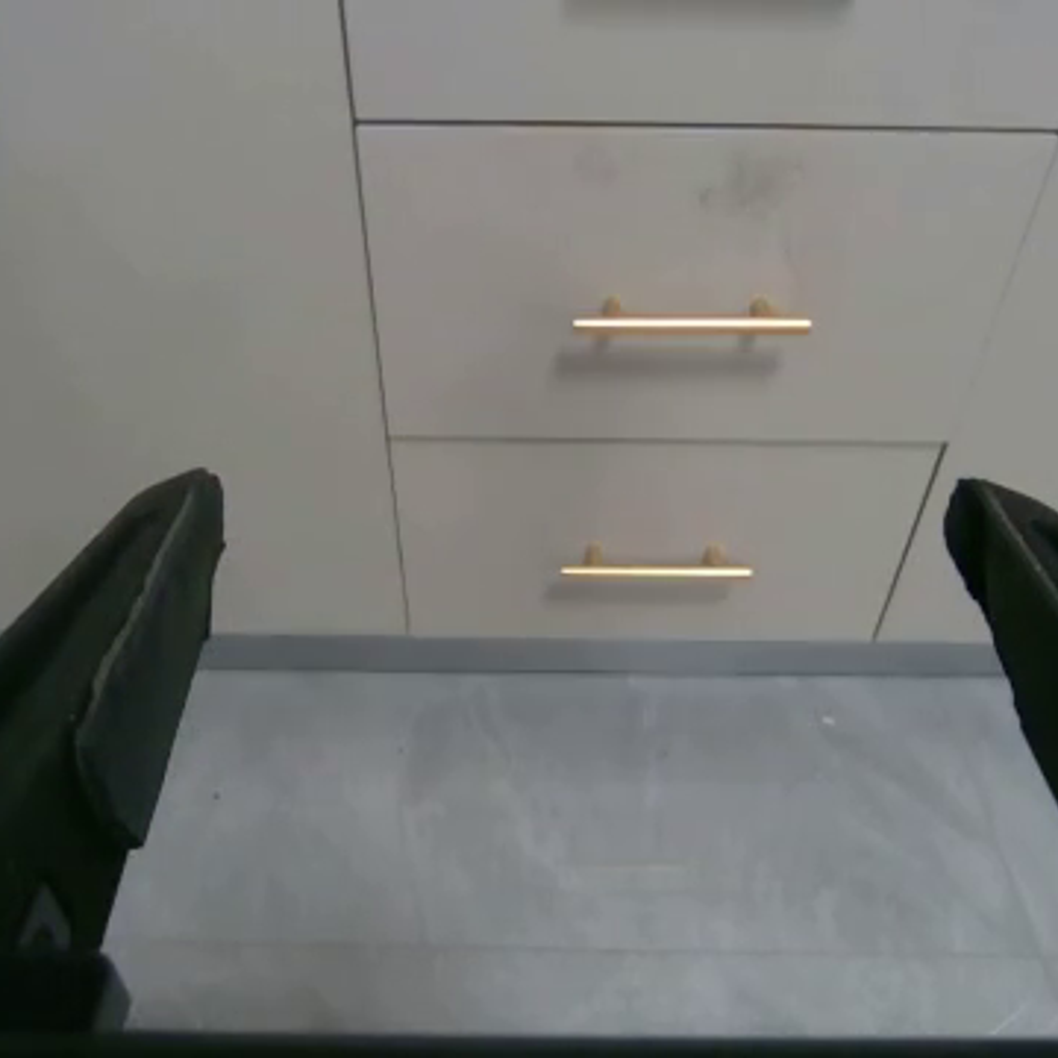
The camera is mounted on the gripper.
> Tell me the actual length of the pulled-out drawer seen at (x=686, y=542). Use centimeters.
~42.6 centimeters
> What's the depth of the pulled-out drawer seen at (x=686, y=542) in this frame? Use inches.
~32.1 inches
